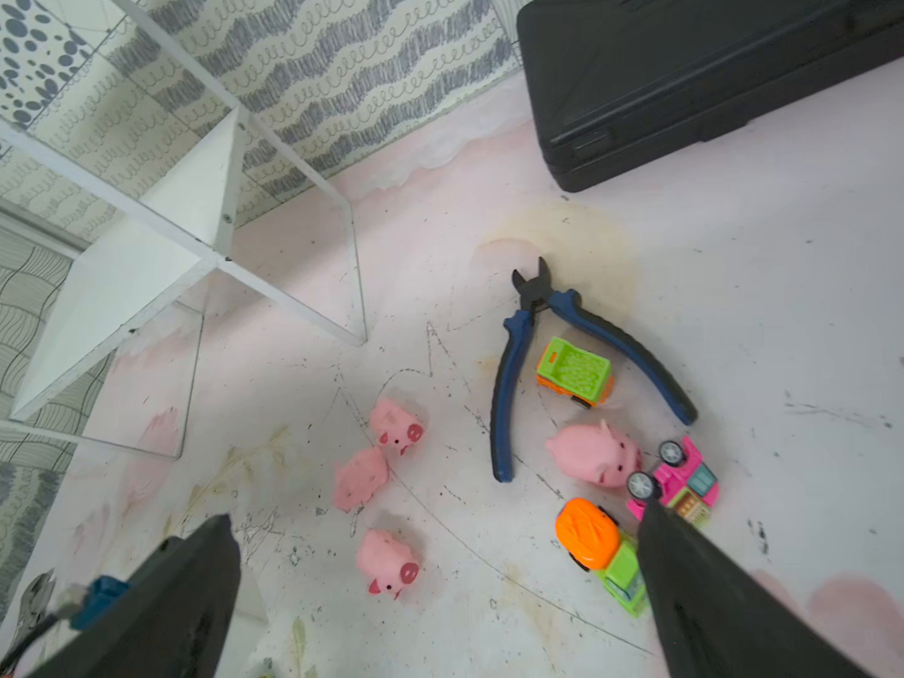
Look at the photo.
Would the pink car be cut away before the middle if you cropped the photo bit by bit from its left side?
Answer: No.
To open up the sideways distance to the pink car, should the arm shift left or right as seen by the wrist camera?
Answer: Left.
